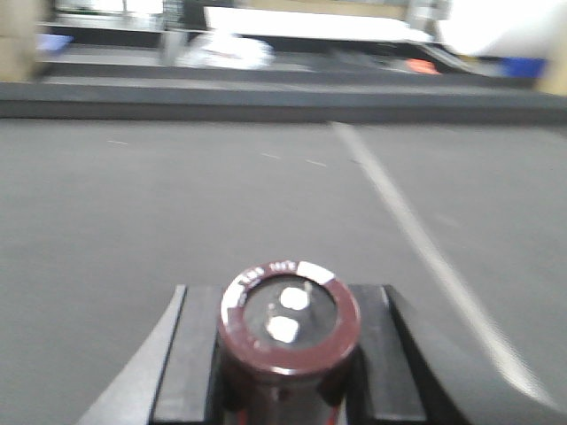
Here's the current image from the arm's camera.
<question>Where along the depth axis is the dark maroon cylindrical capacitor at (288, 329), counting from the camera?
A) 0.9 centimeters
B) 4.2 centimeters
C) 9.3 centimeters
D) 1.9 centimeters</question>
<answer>C) 9.3 centimeters</answer>
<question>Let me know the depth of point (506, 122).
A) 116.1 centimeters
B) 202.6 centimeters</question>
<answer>A) 116.1 centimeters</answer>
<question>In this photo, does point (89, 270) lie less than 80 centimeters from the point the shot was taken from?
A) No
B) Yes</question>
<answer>B) Yes</answer>
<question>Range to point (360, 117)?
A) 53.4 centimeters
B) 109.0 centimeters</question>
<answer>B) 109.0 centimeters</answer>
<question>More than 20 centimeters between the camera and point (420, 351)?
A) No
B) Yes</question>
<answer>A) No</answer>
